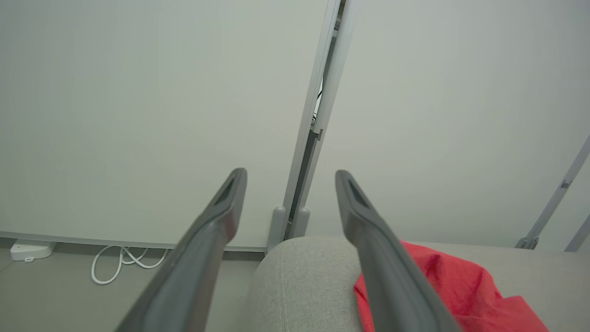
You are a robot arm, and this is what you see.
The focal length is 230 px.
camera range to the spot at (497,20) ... 59 cm
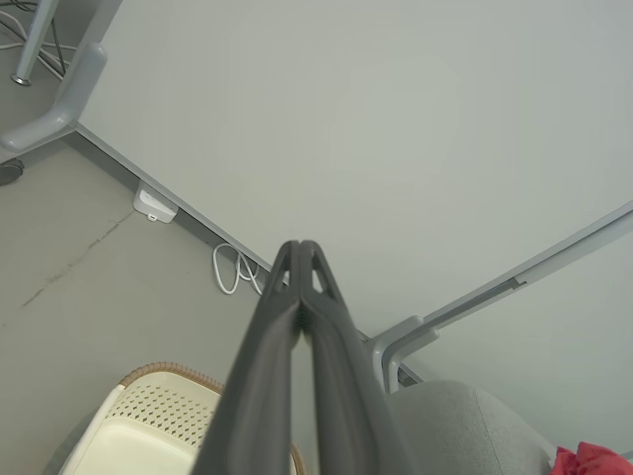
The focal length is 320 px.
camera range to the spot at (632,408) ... 110 cm
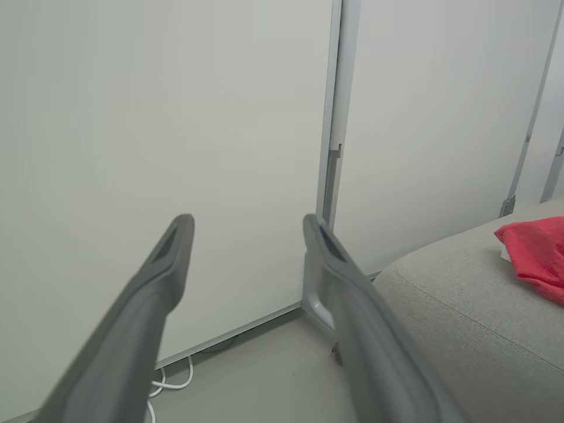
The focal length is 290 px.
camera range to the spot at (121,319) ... 6 cm
